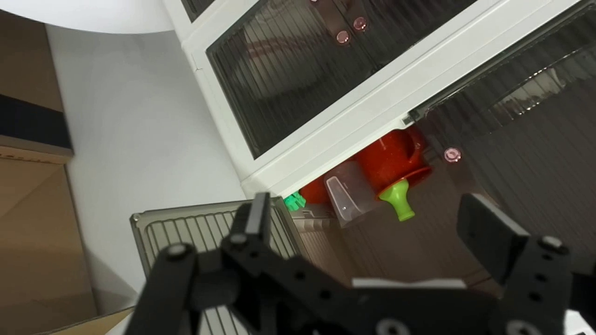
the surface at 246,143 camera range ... 47 centimetres.
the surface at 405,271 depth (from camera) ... 63 centimetres.
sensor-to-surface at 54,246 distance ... 98 centimetres.
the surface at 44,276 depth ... 92 centimetres.
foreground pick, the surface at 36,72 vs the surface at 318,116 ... The surface at 318,116.
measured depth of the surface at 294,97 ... 45 centimetres.
